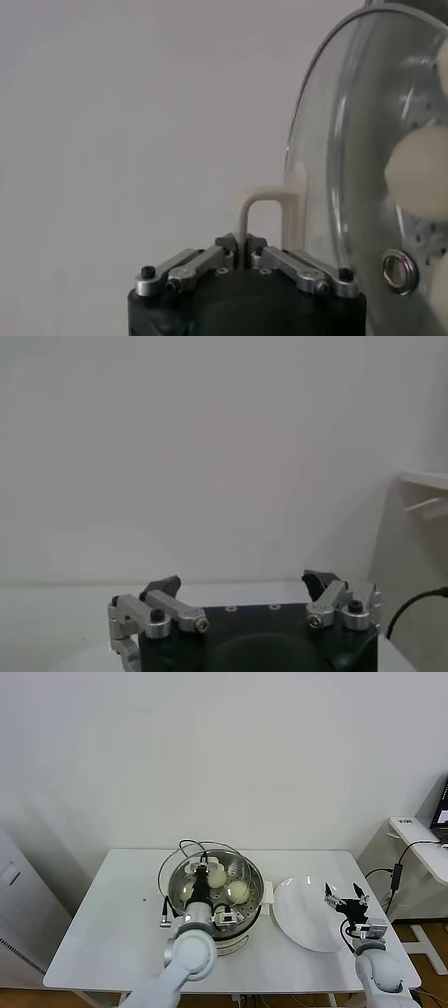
Based on this photo, what's the distance between the surface at (176, 135) and the surface at (394, 193)? Report lengths in inches. Return JSON. Answer: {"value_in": 13.7}
How far does the surface at (2, 291) lie from the point of view of this shot? Report lengths in inches. Return JSON. Answer: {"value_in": 20.7}
Tell me how far it is between the surface at (122, 17) and the surface at (2, 291). Report lengths in inches. Return JSON. Answer: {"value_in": 20.5}
How far is the surface at (17, 201) away from the surface at (266, 13)? Report lengths in inches. Return JSON. Answer: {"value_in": 21.1}
What distance separates the surface at (176, 135) from the camera? Report lengths in inches. Return JSON. Answer: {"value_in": 19.9}
